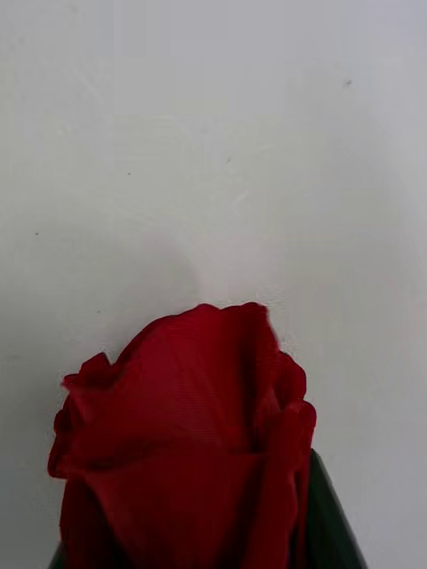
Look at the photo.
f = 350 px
Taking 20 centimetres as the threshold, is the surface at [401, 491] beyond it from the camera? -> No
What distance is the surface at [401, 518] from the camera at? Tell me briefly. -> The surface at [401, 518] sits 14.9 centimetres from the camera.
what is distance between the surface at [379, 502] and the surface at [403, 548]
Answer in a sentence. -> Measured in 3D, the distance from the surface at [379, 502] to the surface at [403, 548] is 3.0 centimetres.
What's the distance to the surface at [403, 548] from the camera position? Answer in a sentence. -> The range from the camera to the surface at [403, 548] is 15.2 centimetres.
What depth would a depth sensor at the camera report for the surface at [390, 540]? Answer in a sentence. -> The distance between the lens and the surface at [390, 540] is 14.9 centimetres.
I'd like the distance from the camera to the surface at [379, 502]. Answer in a sentence. -> The photo places the surface at [379, 502] at a depth of 14.4 centimetres.
